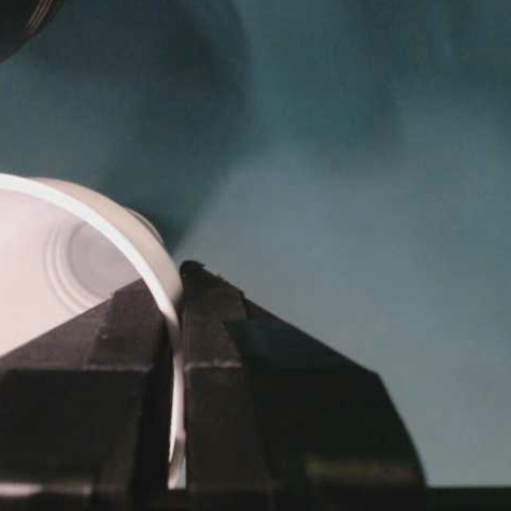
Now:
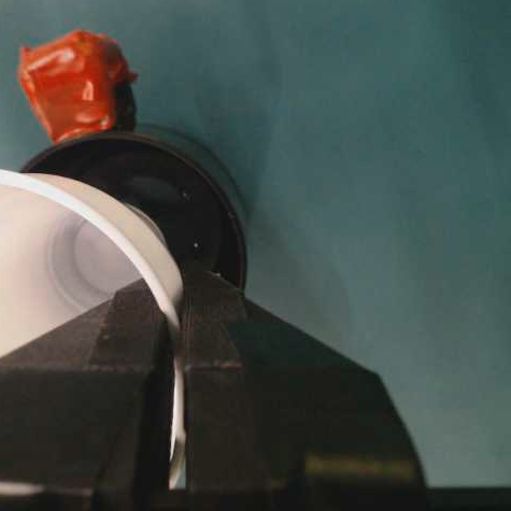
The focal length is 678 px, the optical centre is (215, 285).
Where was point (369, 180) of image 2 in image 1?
out of view
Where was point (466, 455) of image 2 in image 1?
[428, 243]
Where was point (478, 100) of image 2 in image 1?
out of view
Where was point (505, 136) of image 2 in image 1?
out of view
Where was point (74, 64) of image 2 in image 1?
out of view
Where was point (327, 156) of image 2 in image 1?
out of view
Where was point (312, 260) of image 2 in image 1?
out of view
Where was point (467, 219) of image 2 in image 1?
out of view
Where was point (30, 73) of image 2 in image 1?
out of view
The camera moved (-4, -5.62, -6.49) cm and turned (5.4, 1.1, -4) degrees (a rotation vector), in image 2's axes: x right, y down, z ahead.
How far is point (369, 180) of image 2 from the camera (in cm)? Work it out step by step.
Same point in image 1: out of view, so can't triangulate
Depth by eye ≈ 23.8 cm
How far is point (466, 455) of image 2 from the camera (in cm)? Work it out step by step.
Same point in image 1: (428, 243)
Lens distortion: small
Corrected for the turn = (428, 243) rotated by (-5.4, -1.1, 4) degrees = (414, 321)
Parallax in y = 321 − 455 = -134 px
Pixels from centre = 321 − 285 = 36 px
Depth = (focal length × move down − pixels from centre × move ahead) / parallax = (678 × (-5.62) − 36 × (-6.49)) / (-134) = (-3810.36 − (-233.64)) / (-134) = -3576.72 / (-134) = 26.7 cm
